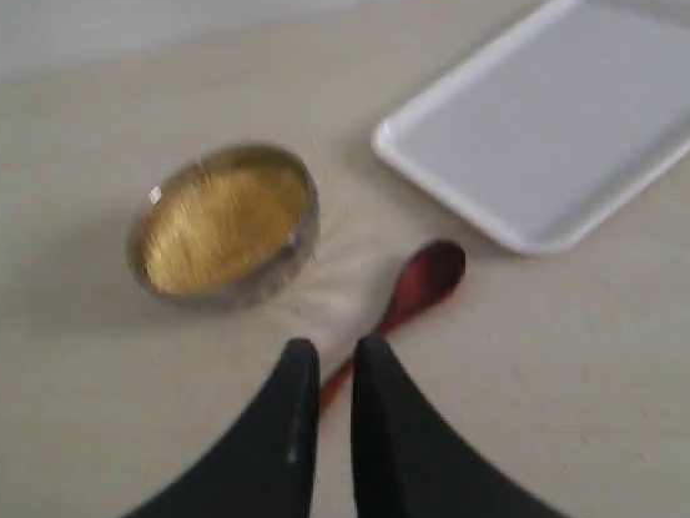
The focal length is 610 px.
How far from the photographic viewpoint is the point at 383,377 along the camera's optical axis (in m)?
0.100

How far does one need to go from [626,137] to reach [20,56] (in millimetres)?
763

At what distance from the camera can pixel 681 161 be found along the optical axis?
1.300 feet

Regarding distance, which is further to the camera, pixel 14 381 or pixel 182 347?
pixel 14 381

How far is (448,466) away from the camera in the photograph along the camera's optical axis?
0.254 feet

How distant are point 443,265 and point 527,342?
70mm

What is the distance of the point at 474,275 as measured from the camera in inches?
15.63

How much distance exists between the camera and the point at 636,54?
466 millimetres

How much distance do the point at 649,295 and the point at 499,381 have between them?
0.318 ft

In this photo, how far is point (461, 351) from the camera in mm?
369

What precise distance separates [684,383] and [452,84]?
0.966ft

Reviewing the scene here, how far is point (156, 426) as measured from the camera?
0.409 meters

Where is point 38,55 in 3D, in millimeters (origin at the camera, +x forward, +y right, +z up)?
(803, -407, 270)

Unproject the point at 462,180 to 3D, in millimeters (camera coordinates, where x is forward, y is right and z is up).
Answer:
(447, 86, 58)

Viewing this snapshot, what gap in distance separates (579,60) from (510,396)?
0.287 metres

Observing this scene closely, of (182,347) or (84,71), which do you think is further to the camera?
(84,71)

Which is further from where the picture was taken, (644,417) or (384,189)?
(384,189)

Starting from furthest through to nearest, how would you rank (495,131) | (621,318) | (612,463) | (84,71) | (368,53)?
(84,71) > (368,53) > (495,131) > (621,318) > (612,463)

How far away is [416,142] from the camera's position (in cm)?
48.8

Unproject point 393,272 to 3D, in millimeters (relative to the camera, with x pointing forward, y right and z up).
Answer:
(419, 33, -9)

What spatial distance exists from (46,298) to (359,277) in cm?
28.0

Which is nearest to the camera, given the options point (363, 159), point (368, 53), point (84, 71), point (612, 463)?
point (612, 463)

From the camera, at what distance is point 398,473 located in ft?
0.247
